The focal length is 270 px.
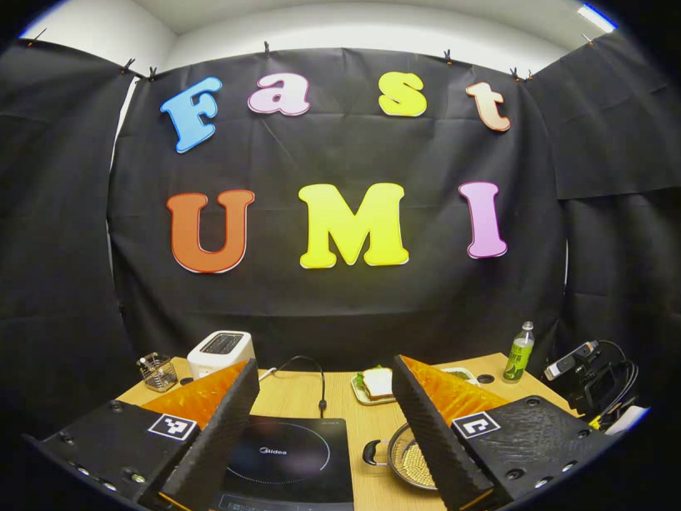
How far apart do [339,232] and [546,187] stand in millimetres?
860

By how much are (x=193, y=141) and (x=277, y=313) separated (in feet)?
2.416

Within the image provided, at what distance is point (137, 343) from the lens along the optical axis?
0.732 m

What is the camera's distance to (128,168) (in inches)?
27.83

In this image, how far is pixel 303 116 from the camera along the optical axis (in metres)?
0.785

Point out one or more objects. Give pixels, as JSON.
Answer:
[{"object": "cooktop", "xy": [291, 468]}, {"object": "pot", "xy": [401, 462]}, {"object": "wire basket", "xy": [157, 370]}]

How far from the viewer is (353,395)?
607mm

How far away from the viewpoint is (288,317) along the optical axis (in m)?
0.809

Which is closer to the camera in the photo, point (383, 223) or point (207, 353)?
point (207, 353)

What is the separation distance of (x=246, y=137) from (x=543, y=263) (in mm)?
1185

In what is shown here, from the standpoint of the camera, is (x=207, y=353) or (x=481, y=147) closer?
(x=207, y=353)

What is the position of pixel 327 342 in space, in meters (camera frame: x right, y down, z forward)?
(-0.041, 0.318, 0.819)

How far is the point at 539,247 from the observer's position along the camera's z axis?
0.798 metres

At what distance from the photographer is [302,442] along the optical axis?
0.375m

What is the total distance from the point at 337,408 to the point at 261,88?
116.8 centimetres

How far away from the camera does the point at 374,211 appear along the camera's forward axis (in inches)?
32.66

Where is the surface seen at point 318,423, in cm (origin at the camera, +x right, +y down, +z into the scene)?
(-3.9, 38.6, 43.9)
